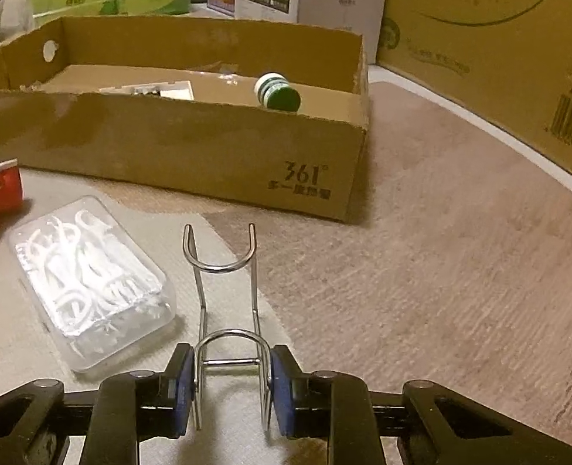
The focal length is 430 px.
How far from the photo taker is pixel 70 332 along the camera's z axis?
0.524ft

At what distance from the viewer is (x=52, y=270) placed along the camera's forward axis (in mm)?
181

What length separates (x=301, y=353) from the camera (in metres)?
0.197

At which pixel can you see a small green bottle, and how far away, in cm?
(278, 92), 35.0 cm

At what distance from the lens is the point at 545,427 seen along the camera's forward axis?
170 mm

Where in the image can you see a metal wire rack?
[226, 296]

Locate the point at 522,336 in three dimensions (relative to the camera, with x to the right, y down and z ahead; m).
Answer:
(0.132, 0.055, 0.212)

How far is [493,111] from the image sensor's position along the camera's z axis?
1.383 ft

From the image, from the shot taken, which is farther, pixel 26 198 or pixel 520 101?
pixel 520 101

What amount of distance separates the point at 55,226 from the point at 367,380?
17.0 centimetres

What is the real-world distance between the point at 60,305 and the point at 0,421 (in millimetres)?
110

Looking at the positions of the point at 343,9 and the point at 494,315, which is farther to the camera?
the point at 343,9

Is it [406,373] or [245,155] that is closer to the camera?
[406,373]

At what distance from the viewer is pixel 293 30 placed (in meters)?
0.394

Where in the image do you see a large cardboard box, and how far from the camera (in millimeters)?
(520, 2), 343 millimeters

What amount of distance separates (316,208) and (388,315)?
0.271 feet

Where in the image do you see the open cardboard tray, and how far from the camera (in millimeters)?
(173, 143), 252 millimeters

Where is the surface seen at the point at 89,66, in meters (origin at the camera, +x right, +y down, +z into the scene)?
(-0.219, -0.194, 0.440)

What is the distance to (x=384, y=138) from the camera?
36.6cm

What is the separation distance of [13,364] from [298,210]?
0.184m

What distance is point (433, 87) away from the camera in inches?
18.74
